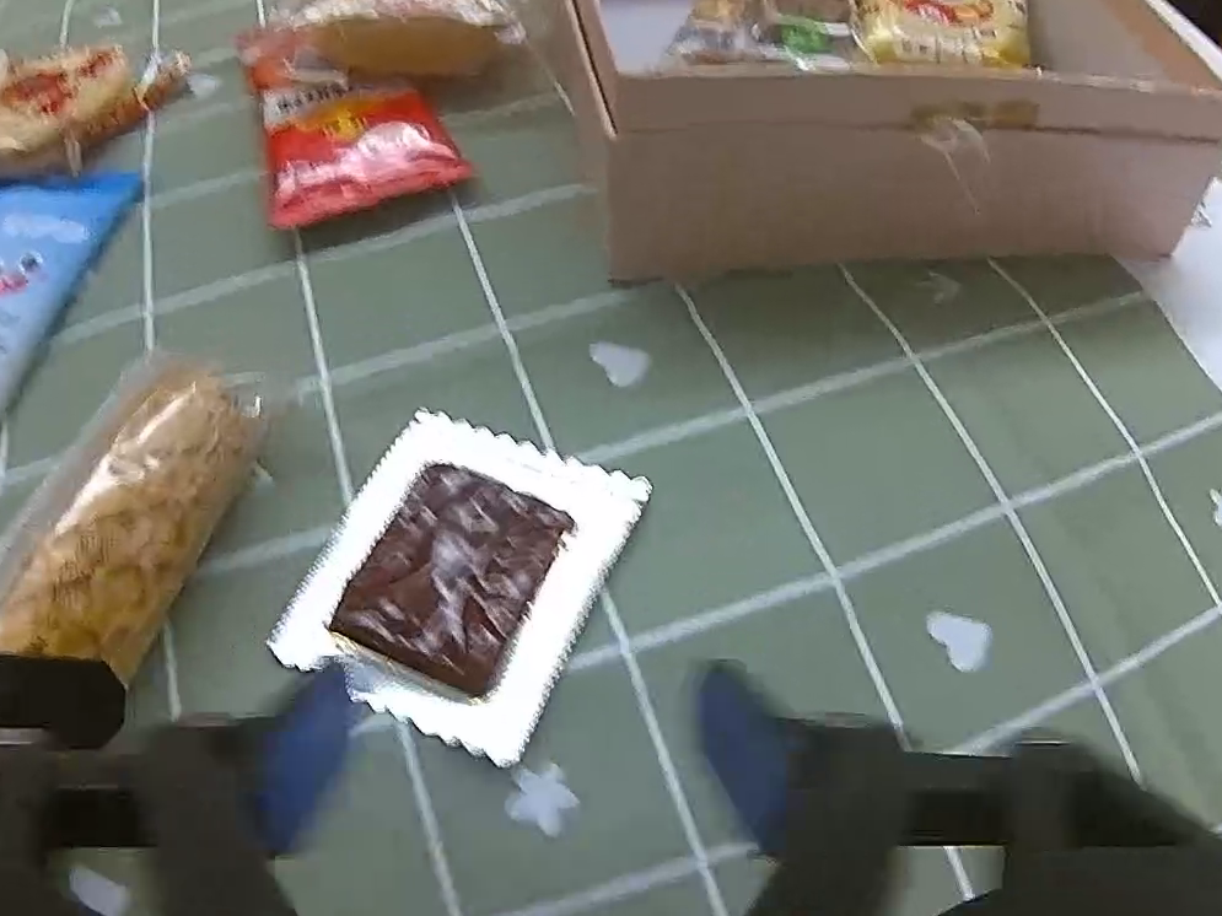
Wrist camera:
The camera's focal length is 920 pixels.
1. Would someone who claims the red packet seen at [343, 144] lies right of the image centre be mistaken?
yes
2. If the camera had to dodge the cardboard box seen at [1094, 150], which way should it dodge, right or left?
left
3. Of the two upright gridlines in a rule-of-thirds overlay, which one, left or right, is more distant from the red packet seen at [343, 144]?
right
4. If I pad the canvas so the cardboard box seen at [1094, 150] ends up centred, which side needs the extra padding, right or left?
right
